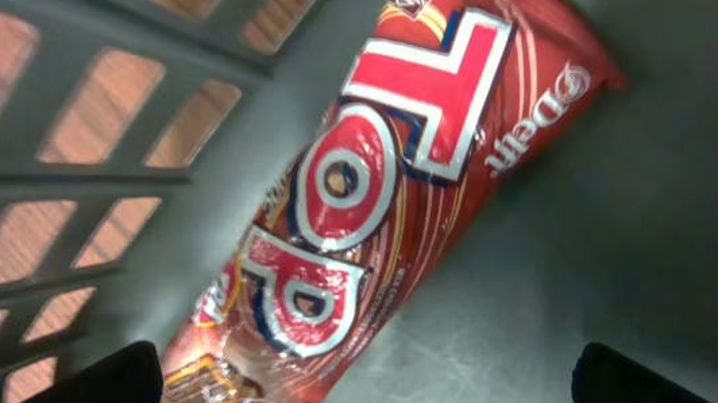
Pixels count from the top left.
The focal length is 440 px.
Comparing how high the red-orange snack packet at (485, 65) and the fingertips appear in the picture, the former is higher.
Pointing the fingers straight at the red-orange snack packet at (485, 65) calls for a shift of 25 mm to the right and 60 mm up.
